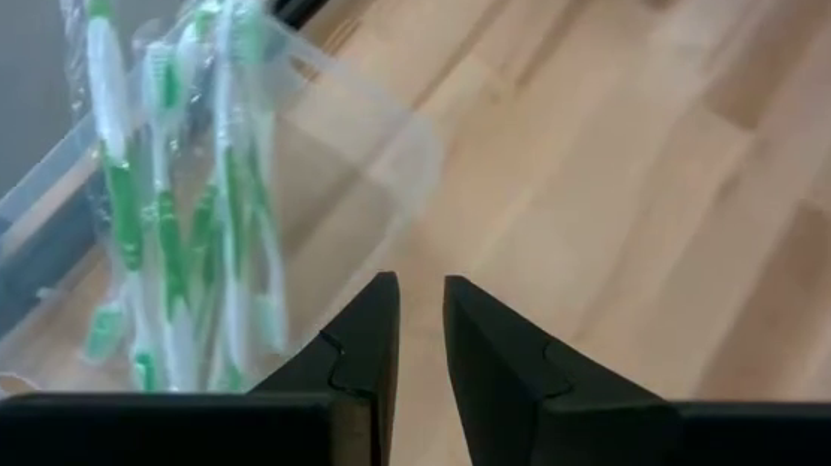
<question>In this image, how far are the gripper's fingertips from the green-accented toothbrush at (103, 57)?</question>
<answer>7.0 in</answer>
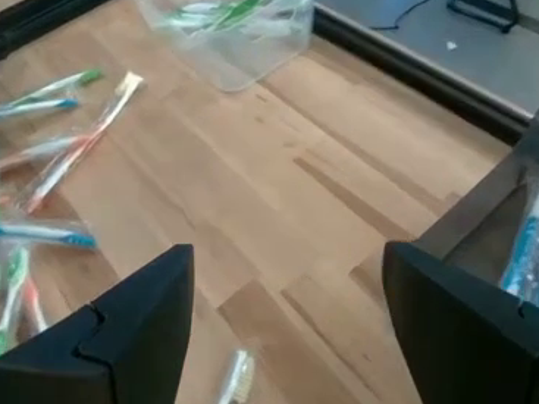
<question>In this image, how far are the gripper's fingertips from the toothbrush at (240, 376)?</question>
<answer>9.4 in</answer>
